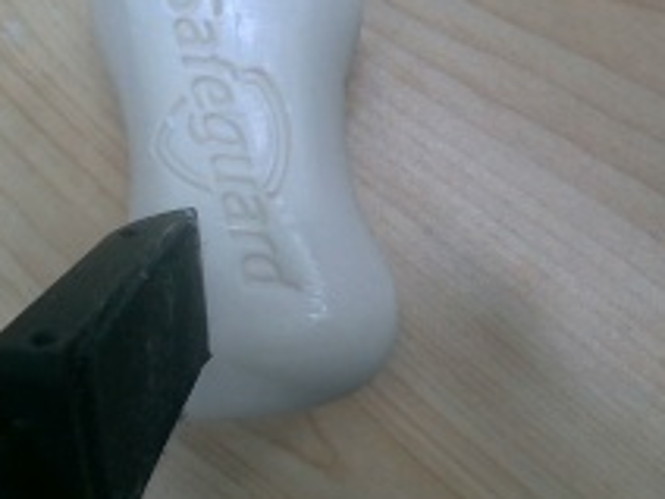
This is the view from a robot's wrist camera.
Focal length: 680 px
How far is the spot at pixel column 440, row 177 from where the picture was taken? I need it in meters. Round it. 0.15
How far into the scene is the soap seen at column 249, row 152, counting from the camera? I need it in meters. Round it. 0.12
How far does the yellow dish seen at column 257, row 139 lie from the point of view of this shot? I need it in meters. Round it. not in view
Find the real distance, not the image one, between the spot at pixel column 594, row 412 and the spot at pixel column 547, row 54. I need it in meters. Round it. 0.08
